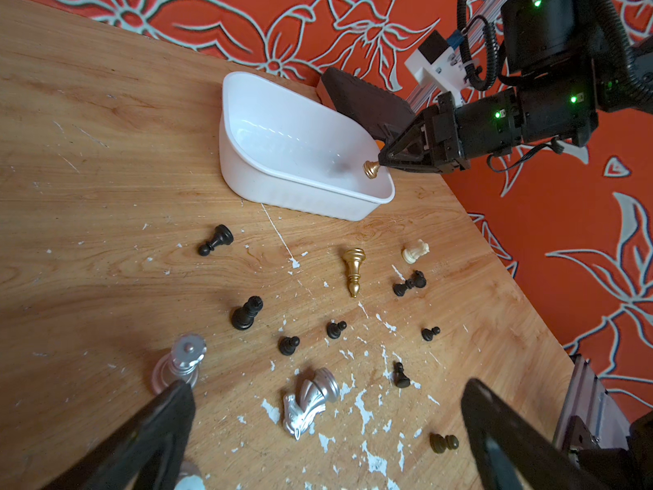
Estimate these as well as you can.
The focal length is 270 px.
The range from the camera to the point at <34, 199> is 21.3 cm.
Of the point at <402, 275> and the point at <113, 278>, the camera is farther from the point at <402, 275>.
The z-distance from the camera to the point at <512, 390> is 41.8 cm.
